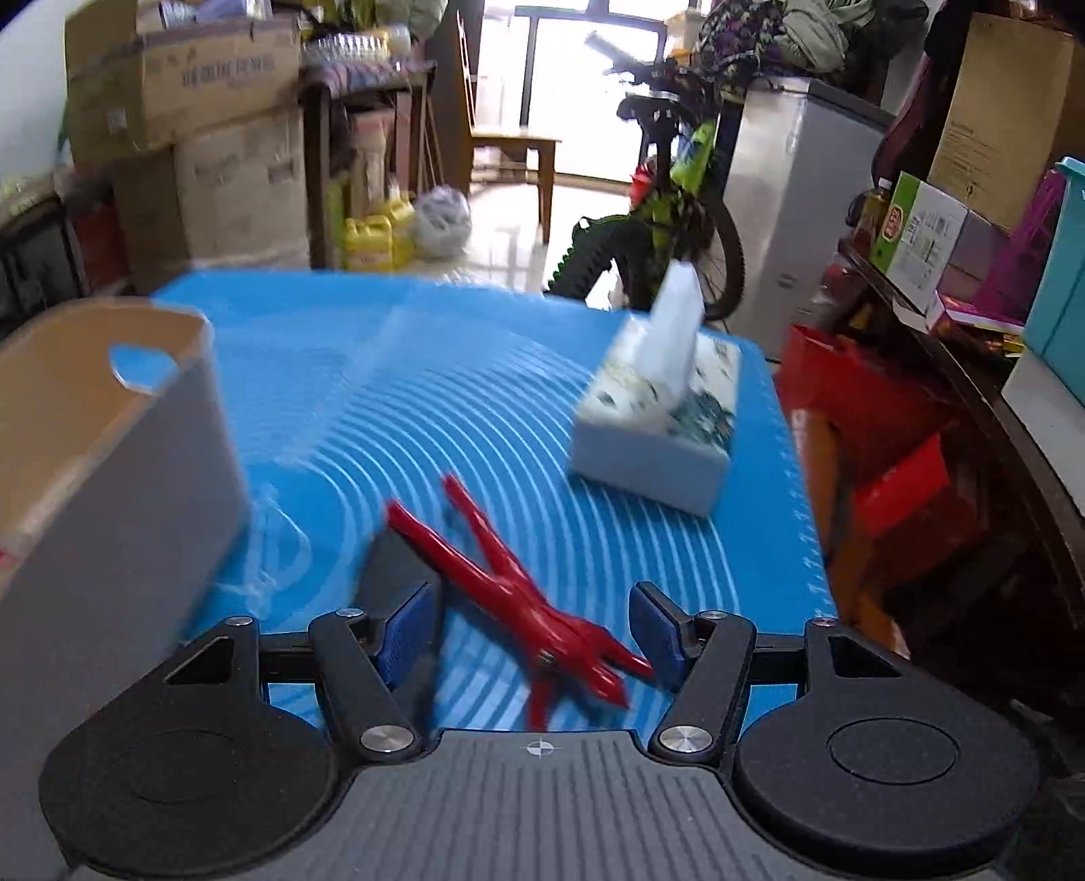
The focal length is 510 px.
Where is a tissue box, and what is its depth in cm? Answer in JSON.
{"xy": [672, 460], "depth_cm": 27.4}
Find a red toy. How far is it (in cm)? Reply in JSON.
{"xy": [567, 644], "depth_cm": 20.9}
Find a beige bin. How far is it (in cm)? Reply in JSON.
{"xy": [122, 484], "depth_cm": 14.0}
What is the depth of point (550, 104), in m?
2.388
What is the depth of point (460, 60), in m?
1.392
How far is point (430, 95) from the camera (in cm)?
149.1
